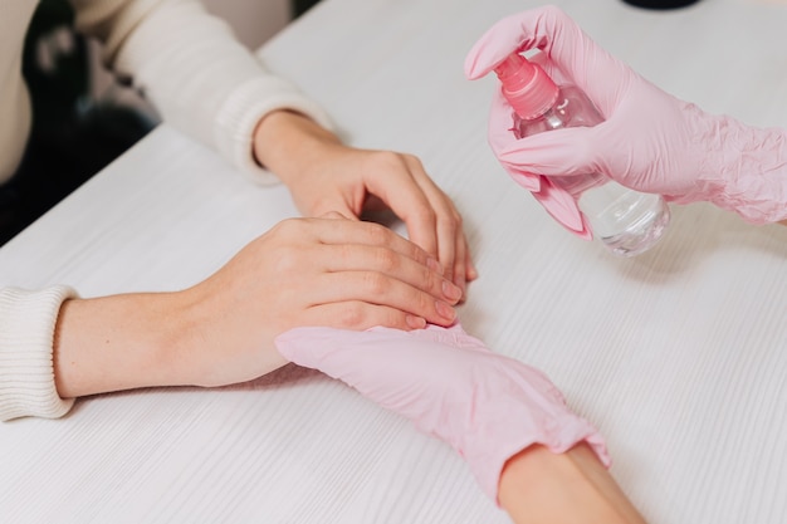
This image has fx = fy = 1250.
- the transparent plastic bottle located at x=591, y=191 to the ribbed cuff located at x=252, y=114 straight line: 26.5 cm
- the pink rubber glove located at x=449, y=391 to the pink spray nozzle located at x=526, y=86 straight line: 18.0 cm
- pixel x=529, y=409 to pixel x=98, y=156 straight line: 52.7 cm
